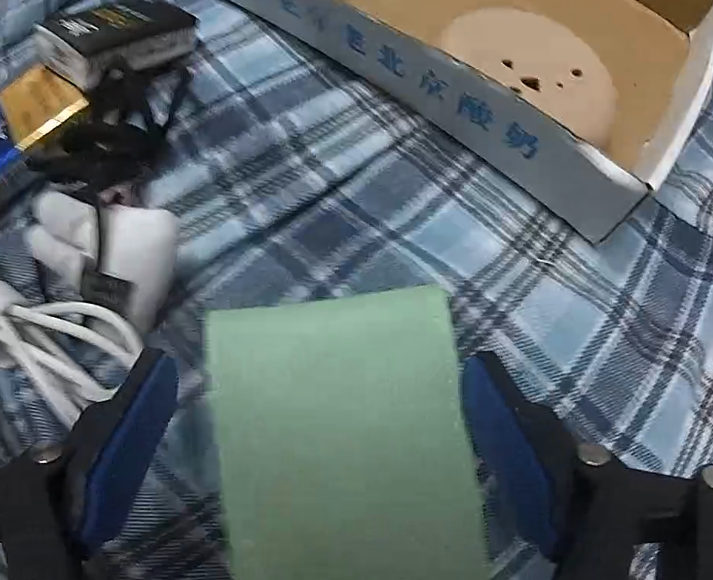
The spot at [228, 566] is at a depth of 5 inches.
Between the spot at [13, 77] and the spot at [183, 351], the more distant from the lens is the spot at [13, 77].
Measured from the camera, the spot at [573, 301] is 6 inches away.
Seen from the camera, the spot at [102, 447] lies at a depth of 3 inches.
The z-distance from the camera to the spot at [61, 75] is 6 inches.
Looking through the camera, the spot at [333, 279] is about 6 inches away.
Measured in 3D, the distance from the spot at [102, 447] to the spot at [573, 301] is 6 inches.
